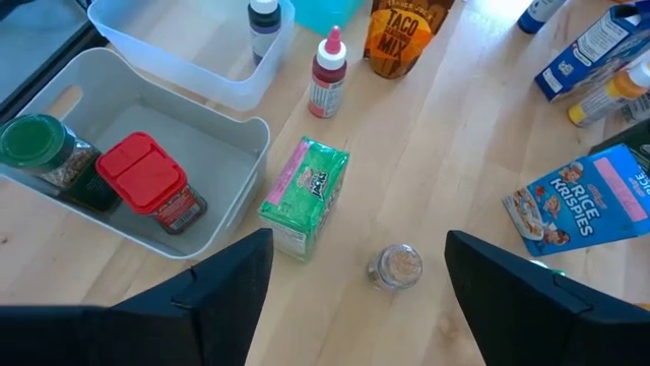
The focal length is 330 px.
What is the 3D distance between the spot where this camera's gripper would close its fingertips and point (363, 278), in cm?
23.9

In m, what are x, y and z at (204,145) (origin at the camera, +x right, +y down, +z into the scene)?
(-0.136, -0.044, 0.361)

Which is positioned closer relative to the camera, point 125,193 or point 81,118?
point 125,193

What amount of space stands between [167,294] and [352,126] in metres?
0.351

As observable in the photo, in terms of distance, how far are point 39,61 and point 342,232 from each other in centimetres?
159.6

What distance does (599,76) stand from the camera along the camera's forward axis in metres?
0.411

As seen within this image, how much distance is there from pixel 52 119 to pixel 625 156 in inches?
17.54

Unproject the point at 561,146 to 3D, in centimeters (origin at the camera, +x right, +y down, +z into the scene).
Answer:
(30.0, -5.1, 41.9)

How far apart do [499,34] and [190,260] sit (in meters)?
0.509

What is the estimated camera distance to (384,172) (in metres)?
0.379

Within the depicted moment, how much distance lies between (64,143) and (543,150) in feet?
1.634

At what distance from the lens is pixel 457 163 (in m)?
0.394

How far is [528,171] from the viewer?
0.401 meters

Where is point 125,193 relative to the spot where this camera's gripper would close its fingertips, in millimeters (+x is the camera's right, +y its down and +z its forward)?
(-167, -13, 142)

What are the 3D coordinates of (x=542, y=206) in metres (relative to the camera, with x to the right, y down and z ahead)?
(0.216, 0.021, 0.328)

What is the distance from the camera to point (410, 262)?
288 millimetres

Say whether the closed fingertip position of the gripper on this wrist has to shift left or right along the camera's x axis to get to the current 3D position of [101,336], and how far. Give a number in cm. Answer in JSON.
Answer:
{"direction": "left", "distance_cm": 3.7}

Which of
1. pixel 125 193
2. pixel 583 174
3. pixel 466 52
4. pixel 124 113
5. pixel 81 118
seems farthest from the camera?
pixel 466 52

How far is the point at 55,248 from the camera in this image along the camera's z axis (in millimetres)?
311

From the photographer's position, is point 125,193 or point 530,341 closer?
point 530,341

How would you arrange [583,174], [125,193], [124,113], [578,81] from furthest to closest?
1. [578,81]
2. [124,113]
3. [583,174]
4. [125,193]

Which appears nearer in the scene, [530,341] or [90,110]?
[530,341]

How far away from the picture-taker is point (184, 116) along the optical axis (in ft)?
1.148

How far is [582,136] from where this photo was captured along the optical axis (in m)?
0.429

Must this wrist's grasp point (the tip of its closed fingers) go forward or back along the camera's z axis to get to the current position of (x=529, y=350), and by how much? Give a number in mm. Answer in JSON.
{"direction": "back", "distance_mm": 42}

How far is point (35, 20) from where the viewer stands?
1.360 m

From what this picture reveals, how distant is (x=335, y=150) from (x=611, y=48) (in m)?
0.342
